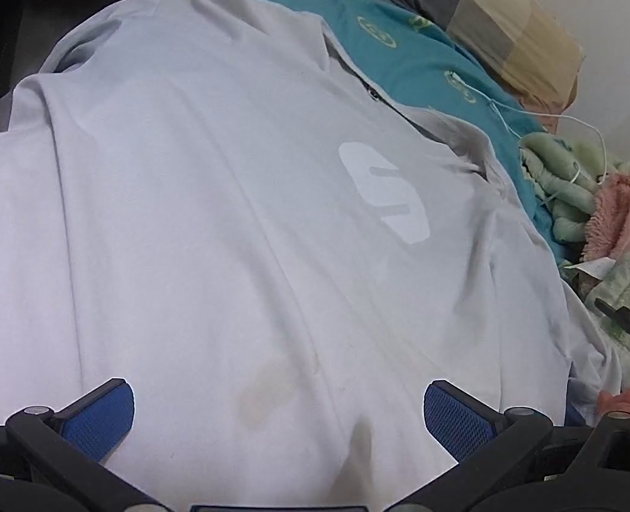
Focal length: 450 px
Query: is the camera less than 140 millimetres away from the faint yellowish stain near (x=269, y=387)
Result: no
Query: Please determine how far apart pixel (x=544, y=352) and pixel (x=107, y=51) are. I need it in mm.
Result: around 404 millimetres
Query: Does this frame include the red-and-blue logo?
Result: no
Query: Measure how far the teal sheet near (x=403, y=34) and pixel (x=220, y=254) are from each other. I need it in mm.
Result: around 667 millimetres
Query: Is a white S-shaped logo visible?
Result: yes
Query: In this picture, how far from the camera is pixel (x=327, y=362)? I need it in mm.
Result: around 206 millimetres
